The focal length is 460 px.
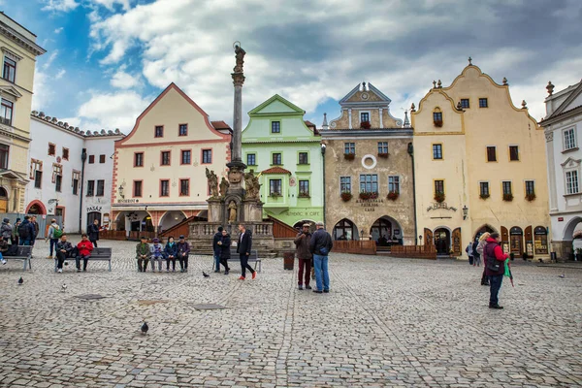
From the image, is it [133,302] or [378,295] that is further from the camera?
[378,295]

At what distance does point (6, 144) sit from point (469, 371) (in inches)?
1525

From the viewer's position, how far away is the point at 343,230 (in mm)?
41438

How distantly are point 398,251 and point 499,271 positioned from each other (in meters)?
22.6

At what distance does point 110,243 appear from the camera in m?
32.5

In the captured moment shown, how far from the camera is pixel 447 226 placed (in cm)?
3938

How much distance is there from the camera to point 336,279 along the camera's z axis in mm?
15219

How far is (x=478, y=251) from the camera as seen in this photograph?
22.0 m

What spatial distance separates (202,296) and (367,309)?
389 cm

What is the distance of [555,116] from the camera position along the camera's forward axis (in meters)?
34.0

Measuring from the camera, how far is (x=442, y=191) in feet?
131

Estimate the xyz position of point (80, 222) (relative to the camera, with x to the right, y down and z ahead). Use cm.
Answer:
(-2155, 294, 4706)

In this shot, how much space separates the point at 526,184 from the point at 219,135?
27.7 metres

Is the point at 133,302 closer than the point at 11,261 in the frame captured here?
Yes

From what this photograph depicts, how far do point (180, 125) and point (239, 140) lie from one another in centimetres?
1754

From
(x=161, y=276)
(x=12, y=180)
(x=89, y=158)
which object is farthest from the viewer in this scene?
(x=89, y=158)

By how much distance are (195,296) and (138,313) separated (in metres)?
2.39

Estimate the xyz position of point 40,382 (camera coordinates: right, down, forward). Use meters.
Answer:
(-2.62, 1.97, 4.79)

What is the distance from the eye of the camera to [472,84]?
41562 millimetres

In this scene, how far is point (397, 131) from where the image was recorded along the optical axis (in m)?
40.4

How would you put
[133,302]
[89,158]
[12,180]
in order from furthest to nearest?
[89,158] → [12,180] → [133,302]

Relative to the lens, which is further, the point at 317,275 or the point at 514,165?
the point at 514,165

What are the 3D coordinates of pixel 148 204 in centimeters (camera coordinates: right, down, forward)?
(-1340, 96, 4325)
